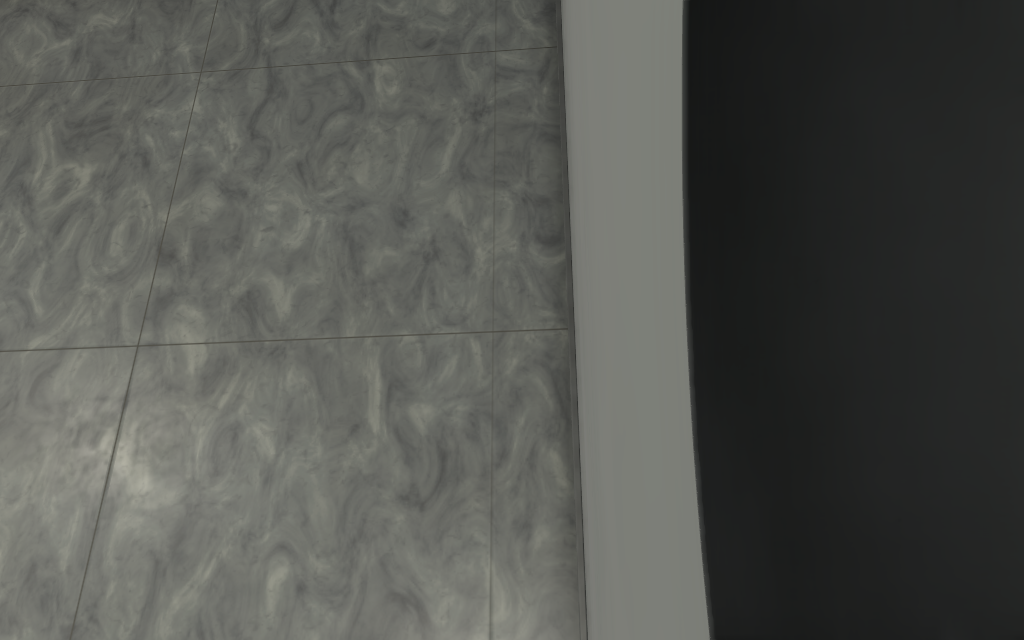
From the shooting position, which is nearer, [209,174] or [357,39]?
[209,174]

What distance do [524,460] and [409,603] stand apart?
255 mm

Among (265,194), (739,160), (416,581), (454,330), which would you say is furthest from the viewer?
(265,194)

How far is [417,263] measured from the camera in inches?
49.38

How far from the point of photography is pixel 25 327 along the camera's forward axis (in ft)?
4.17

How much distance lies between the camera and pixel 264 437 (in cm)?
114.7

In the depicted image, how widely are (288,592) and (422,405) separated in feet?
1.07

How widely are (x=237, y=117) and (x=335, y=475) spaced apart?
753 mm

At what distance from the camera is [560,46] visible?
4.349 ft

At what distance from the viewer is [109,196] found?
137.7 cm

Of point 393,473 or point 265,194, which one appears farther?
point 265,194

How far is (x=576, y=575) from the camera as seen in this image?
3.343 ft

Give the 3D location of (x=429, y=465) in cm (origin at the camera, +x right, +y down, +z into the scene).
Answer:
(-12.4, 21.8, 110.4)

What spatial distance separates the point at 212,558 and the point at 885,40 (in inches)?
43.22

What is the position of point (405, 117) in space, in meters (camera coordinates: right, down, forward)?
(-0.201, -0.383, 1.392)

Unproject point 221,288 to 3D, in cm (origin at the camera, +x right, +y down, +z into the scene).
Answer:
(-50.0, -5.4, 126.9)

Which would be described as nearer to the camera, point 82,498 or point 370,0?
point 82,498

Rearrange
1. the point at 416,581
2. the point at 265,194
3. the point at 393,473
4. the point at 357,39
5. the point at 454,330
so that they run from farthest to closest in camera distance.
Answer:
the point at 357,39, the point at 265,194, the point at 454,330, the point at 393,473, the point at 416,581

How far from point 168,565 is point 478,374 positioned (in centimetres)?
53.2

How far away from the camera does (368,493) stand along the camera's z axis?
1.09 meters

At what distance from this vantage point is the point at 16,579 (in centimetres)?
108.8

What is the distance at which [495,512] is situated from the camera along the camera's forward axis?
3.495ft

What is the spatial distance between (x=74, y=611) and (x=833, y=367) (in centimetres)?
115.0
